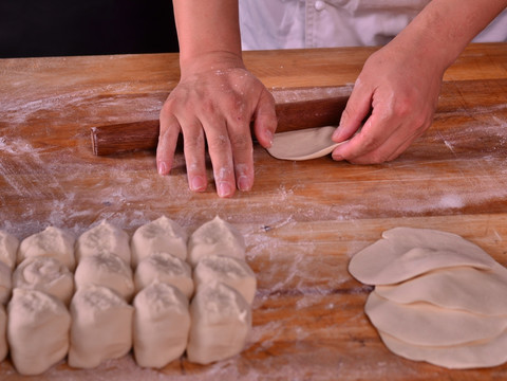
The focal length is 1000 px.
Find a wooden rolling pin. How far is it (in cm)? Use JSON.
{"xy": [284, 113], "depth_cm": 120.4}
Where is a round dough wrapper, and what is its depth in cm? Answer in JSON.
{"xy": [472, 349], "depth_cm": 92.1}
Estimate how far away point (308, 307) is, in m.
0.97
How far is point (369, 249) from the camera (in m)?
1.03
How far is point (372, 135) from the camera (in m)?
1.13
